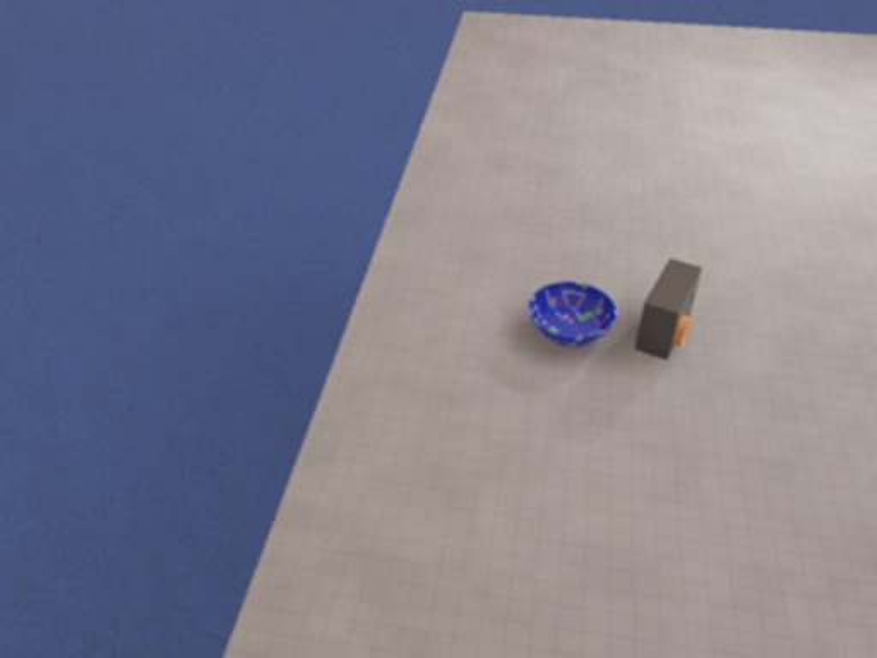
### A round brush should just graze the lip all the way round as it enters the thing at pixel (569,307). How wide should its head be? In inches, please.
3

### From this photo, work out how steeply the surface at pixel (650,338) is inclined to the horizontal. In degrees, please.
90

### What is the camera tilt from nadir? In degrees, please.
49

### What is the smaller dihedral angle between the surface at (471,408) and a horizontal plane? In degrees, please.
0

